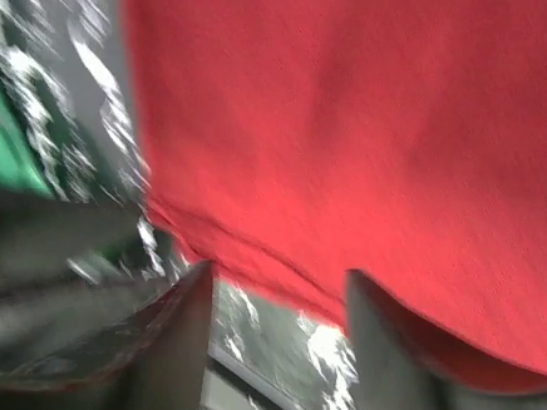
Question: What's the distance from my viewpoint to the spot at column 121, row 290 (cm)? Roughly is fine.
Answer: 17 cm

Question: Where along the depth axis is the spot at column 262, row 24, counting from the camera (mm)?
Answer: 183 mm

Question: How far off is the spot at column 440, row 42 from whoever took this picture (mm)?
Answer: 146 mm

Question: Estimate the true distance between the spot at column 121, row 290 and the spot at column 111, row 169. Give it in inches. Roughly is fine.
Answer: 6 in

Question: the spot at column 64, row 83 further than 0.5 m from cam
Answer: no

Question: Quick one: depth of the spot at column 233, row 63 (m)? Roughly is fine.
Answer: 0.20 m

